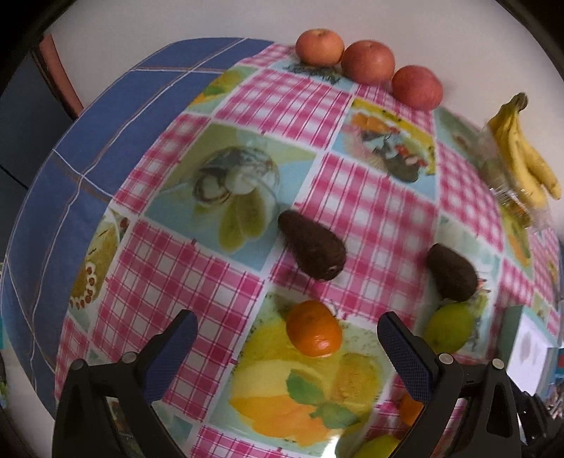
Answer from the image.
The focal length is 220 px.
Q: Has the spot at pixel (x=376, y=292) got more than 80 millimeters of space between it and the camera?
A: yes
Q: Identify the one closer to the camera: the spot at pixel (x=251, y=319) or the spot at pixel (x=403, y=331).
A: the spot at pixel (x=403, y=331)
Q: Of the spot at pixel (x=181, y=353) and the spot at pixel (x=228, y=250), which one is farther from the camera?
A: the spot at pixel (x=228, y=250)
Q: Give me the depth of the spot at pixel (x=339, y=353).
A: about 136 millimeters
Q: please estimate depth for the spot at pixel (x=134, y=309)
A: about 133 millimeters
